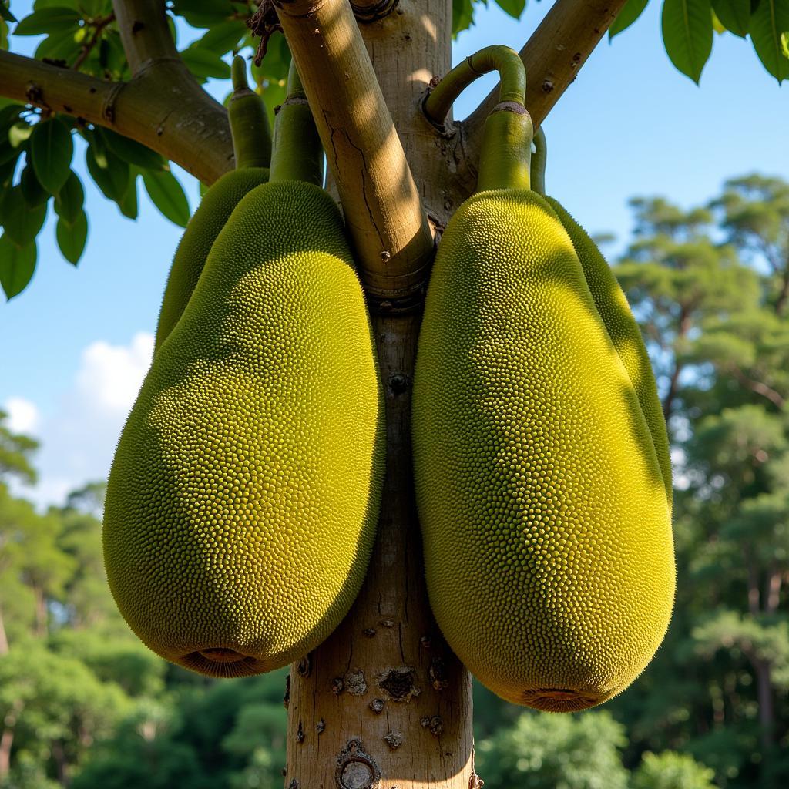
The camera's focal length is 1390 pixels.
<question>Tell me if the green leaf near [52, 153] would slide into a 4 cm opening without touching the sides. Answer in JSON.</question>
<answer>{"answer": false}</answer>
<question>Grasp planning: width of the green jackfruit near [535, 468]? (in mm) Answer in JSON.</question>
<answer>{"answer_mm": 210}</answer>
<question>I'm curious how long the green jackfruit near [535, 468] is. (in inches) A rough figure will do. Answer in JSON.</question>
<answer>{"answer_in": 17}</answer>
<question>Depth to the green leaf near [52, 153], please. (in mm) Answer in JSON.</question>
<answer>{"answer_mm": 1781}</answer>
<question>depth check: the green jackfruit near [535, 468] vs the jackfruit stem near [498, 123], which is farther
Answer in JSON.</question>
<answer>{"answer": "jackfruit stem"}</answer>
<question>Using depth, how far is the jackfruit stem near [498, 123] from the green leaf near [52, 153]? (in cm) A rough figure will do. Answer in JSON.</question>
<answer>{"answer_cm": 70}</answer>
